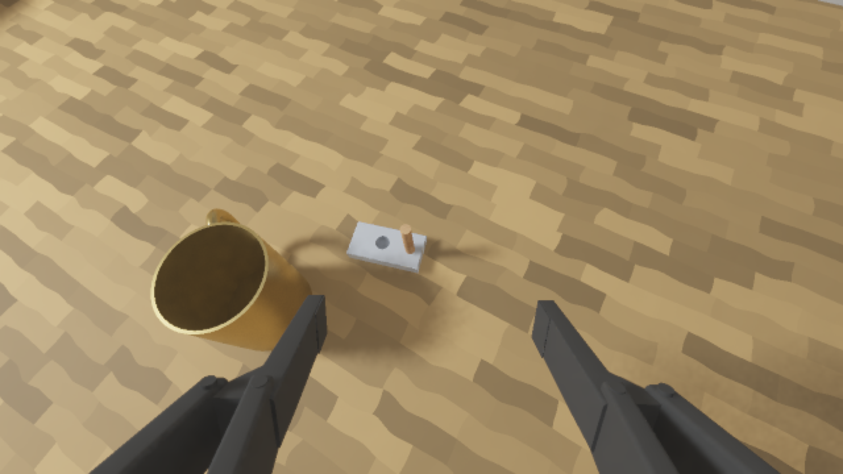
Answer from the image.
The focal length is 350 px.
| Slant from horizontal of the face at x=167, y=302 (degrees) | 90 |
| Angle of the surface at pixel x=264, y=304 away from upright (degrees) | 0 |
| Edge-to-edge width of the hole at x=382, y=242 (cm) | 1.4 |
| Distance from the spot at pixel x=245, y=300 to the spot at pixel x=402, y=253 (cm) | 14.7 |
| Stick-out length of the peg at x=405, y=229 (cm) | 4.3 |
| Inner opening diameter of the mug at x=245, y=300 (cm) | 7.5 |
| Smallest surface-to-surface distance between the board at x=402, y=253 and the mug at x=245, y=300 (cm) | 4.4 |
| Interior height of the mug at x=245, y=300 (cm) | 8.6 |
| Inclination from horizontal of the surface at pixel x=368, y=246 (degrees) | 1 |
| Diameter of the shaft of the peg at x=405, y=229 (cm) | 0.9 |
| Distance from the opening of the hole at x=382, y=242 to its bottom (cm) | 0.9 |
